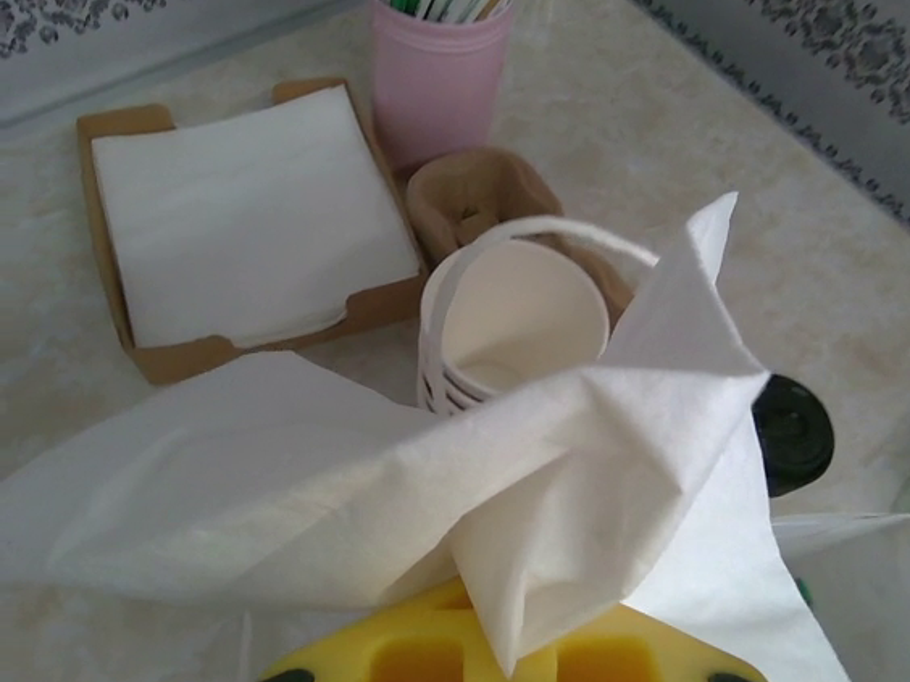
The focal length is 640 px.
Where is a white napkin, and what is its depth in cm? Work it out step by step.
Location: (249, 221)
Endpoints: (116, 255), (390, 196)
Size in the image = √((390 − 116)² + (255 − 196)²) = 280 px
Physical size ≈ 19.6 cm
Distance = focal length × physical size ÷ size in the image = 640 × 19.6 ÷ 280 = 44.8 cm
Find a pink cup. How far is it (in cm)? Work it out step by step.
Location: (436, 70)
Endpoints: (374, 79), (495, 92)
Size in the image = √((495 − 374)² + (92 − 79)²) = 122 px
Physical size ≈ 9.6 cm
Distance = focal length × physical size ÷ size in the image = 640 × 9.6 ÷ 122 = 50.4 cm
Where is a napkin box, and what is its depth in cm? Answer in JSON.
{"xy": [389, 303], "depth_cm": 47.0}
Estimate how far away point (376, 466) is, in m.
0.07
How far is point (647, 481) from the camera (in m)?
0.06
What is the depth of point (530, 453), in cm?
6.5
